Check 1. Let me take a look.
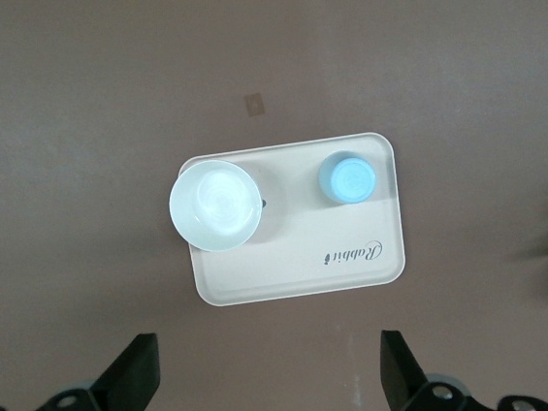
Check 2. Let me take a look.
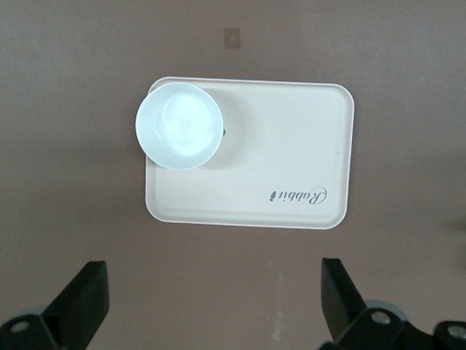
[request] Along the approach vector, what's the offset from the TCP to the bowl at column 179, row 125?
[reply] 14.6 in
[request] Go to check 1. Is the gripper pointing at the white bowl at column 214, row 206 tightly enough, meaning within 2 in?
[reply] no
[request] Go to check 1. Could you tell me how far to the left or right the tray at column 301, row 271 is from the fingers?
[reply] right 0.8 in
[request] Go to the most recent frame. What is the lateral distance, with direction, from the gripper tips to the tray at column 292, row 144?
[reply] right 3.6 in
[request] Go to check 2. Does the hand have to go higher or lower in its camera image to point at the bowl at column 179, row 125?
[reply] up
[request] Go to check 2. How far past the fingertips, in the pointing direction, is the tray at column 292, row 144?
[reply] 15.1 in
